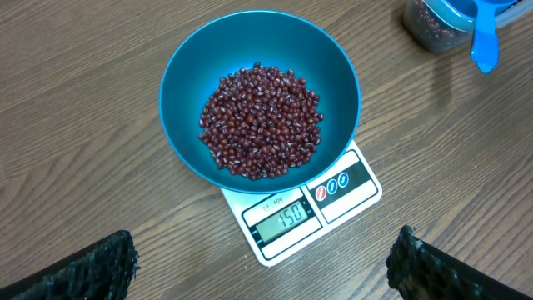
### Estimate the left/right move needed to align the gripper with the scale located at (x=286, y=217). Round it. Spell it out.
right: two centimetres

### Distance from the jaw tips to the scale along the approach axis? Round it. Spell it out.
fifteen centimetres

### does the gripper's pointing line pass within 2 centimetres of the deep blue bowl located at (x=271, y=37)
no

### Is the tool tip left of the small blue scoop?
yes

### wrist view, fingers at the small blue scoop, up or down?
up

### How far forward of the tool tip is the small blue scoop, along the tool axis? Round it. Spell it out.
twenty-one centimetres

